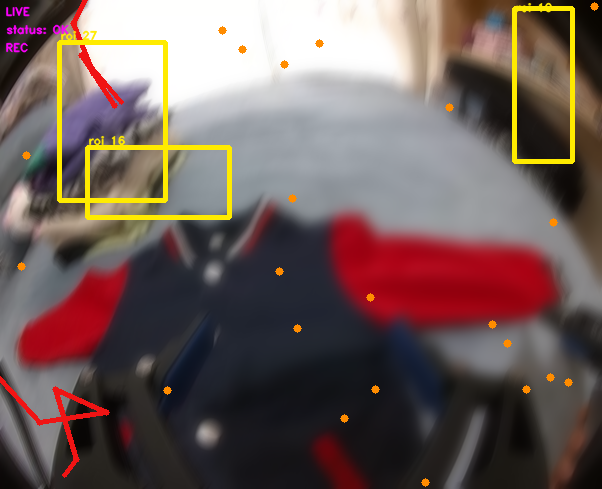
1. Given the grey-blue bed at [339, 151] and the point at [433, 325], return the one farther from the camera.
It would be the grey-blue bed at [339, 151].
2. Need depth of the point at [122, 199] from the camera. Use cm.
Approximately 26.5 cm.
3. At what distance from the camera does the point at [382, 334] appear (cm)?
Estimated at 16.7 cm.
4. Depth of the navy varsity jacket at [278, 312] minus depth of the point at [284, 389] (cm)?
The navy varsity jacket at [278, 312] is farther by 4.3 cm.
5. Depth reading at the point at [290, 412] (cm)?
Somewhere near 13.7 cm.
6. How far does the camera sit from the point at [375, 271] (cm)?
The camera is 20.6 cm from the point at [375, 271].
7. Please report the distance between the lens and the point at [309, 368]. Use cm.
It's roughly 15.9 cm from the lens.
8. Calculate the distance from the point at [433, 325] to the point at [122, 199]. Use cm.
Looks like 41.6 cm.
